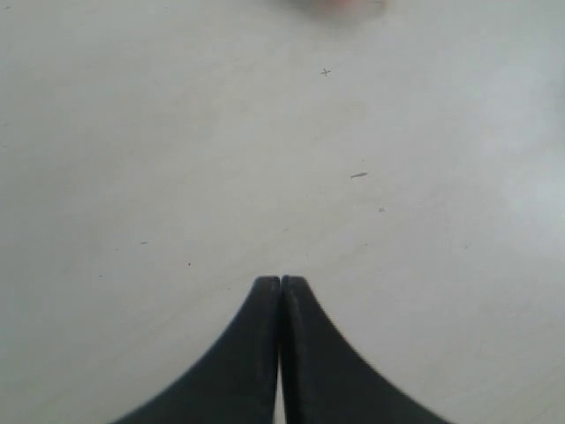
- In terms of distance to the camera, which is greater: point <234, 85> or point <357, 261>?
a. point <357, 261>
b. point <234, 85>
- b.
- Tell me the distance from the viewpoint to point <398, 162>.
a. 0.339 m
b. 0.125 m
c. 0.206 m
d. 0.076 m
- a.
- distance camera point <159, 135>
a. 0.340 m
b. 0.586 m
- a.
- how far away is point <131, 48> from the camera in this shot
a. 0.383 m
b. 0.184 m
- a.
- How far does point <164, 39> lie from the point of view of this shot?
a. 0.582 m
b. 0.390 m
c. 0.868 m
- b.
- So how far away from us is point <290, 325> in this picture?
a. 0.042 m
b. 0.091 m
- b.
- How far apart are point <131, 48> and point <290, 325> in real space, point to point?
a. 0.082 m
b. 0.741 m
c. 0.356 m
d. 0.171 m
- c.
